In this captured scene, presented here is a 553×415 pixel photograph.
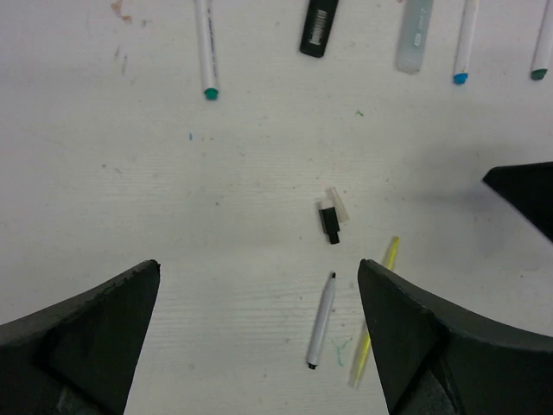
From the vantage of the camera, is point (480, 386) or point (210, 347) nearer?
point (480, 386)

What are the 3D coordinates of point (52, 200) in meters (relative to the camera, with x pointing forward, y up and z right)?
(0.282, 0.009, -0.194)

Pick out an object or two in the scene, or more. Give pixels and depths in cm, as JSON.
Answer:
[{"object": "black pen cap", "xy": [329, 226], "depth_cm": 30.2}, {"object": "yellow pen", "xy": [364, 348], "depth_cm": 31.4}, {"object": "white pen barrel", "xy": [321, 322], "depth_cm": 30.6}, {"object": "table", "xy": [173, 173], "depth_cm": 29.7}]

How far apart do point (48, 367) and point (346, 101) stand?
1.000ft

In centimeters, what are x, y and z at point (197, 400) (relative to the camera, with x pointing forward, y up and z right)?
(29.2, -16.7, -7.4)

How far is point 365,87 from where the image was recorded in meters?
0.324

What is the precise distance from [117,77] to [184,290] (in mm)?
195

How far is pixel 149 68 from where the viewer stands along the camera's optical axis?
0.297 m

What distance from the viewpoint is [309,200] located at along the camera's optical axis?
1.026ft

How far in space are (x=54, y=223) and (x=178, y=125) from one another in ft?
0.436

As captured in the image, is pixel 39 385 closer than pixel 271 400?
Yes

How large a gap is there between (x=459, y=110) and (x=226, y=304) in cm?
29.6

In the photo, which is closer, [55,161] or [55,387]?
[55,387]

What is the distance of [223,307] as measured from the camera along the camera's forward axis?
0.298 m

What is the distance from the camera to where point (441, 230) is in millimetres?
330

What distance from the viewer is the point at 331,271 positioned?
1.026 ft

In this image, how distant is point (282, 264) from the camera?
0.307 meters

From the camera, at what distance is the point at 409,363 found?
0.095 m
